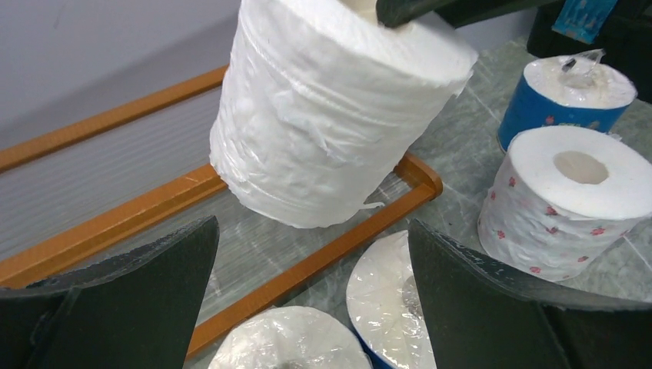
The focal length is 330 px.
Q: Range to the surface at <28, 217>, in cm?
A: 42.4 cm.
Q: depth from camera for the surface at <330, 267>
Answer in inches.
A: 14.2 in.
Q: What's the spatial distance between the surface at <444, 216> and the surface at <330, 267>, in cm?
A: 14.9 cm.
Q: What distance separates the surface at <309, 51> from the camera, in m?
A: 0.109 m.
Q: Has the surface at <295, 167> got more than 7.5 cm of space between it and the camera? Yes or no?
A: Yes.
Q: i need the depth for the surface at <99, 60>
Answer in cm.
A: 35.6 cm.
